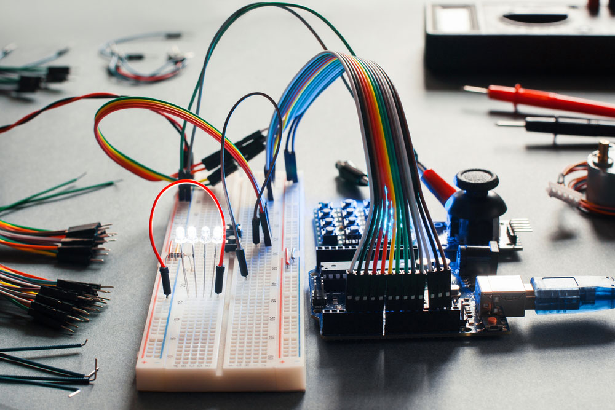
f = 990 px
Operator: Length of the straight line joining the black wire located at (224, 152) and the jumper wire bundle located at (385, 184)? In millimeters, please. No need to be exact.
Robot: 86
